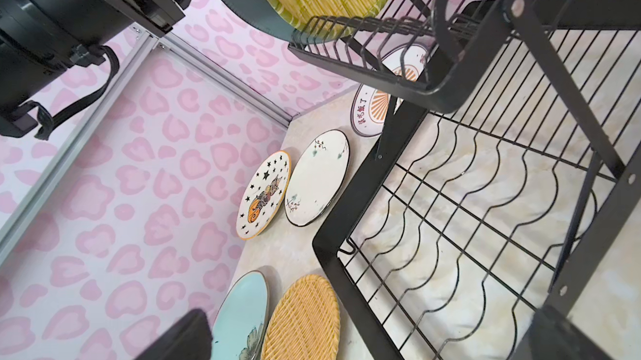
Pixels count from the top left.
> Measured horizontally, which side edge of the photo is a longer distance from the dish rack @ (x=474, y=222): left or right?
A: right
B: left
B
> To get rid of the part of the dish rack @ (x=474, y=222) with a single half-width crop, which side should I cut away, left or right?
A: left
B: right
B
